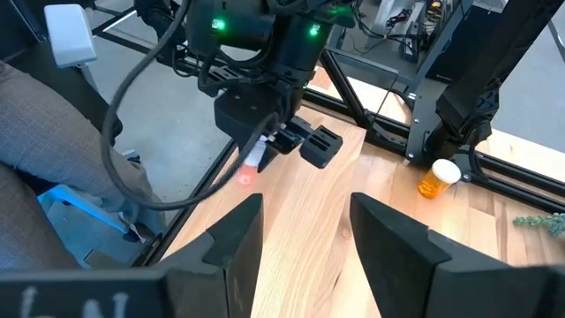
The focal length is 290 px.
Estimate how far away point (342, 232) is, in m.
0.462
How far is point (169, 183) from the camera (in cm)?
142.5
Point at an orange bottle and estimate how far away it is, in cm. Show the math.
Pixel: (442, 176)
Opposite edges: (422, 194), (453, 163)
Apparent size = sqrt((453 - 422)**2 + (194 - 163)**2) = 44 px
True size ~ 7.6 cm
Depth = focal length * true size / apparent size = 290 * 7.6 / 44 = 50.1 cm
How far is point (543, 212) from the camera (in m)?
0.530
